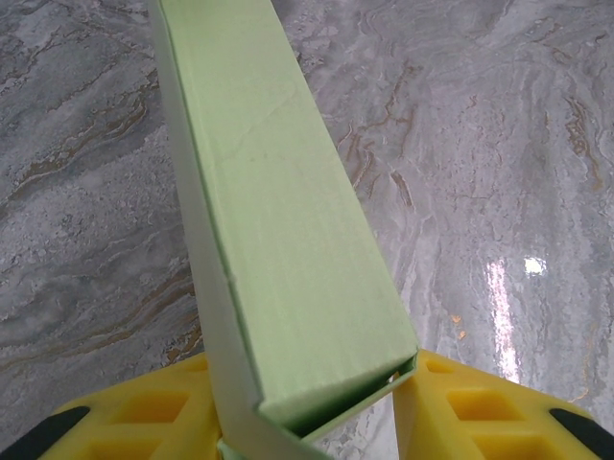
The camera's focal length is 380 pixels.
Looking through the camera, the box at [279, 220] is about eight centimetres away.
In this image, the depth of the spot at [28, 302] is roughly eighteen centimetres.
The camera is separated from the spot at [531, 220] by twenty-one centimetres.
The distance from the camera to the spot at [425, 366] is eight centimetres.
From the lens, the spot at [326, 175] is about nine centimetres away.
